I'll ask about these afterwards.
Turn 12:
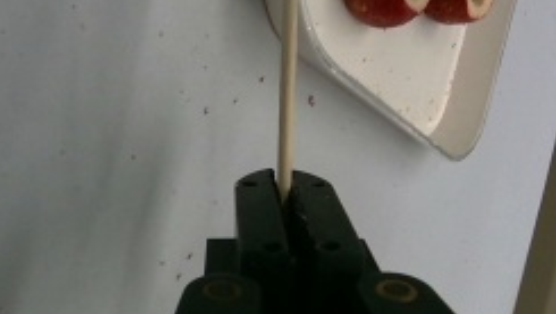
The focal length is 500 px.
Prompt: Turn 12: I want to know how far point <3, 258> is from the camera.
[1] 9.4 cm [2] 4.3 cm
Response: 1

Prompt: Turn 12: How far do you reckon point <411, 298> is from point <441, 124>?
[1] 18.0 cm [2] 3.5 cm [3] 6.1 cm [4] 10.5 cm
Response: 1

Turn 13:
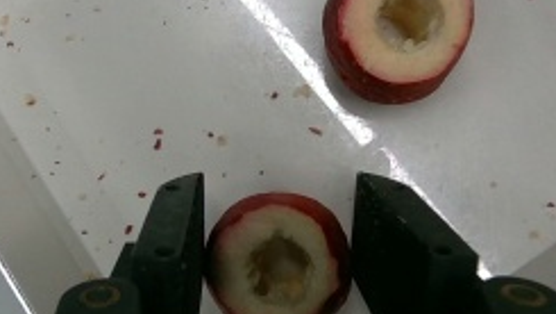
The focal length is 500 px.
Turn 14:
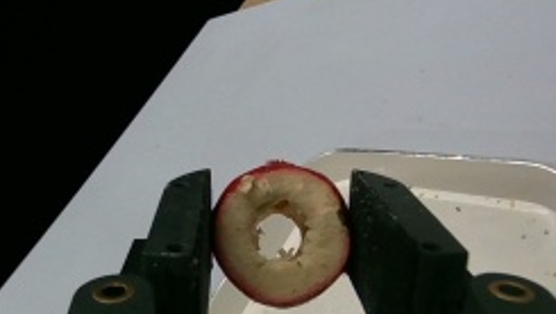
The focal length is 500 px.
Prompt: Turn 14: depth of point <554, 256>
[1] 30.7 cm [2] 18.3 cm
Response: 2

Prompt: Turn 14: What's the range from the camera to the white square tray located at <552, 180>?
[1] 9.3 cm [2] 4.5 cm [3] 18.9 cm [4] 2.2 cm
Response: 3

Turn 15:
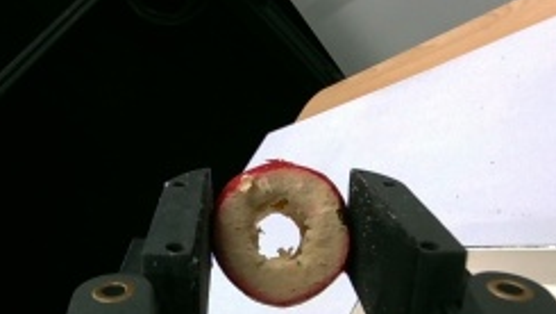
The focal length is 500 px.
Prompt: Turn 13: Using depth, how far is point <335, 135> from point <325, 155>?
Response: 0.5 cm

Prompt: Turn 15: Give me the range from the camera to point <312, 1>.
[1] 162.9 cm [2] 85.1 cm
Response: 1

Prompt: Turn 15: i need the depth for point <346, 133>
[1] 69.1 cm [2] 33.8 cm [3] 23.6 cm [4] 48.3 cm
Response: 4

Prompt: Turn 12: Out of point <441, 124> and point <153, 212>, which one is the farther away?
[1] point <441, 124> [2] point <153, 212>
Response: 1

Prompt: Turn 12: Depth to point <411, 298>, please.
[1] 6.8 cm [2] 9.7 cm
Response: 1

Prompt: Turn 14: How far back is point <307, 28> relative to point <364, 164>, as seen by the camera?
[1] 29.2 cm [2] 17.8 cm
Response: 2

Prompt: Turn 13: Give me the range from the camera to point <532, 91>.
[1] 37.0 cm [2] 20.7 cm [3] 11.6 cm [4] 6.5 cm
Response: 3

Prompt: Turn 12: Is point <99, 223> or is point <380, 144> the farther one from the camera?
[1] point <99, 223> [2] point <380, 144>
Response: 2

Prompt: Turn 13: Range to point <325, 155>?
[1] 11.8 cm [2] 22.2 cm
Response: 1

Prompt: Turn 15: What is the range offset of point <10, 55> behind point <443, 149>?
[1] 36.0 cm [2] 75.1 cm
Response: 2

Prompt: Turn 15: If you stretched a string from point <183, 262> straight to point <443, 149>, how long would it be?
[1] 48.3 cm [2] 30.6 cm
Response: 2

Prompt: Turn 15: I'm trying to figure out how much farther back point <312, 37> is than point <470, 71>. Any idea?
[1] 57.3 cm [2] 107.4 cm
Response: 2

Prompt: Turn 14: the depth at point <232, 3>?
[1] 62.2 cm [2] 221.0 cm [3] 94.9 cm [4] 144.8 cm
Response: 4

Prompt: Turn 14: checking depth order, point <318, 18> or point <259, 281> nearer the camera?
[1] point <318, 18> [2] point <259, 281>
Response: 2

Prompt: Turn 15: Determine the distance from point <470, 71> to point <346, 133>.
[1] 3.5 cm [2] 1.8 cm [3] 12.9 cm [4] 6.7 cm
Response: 3

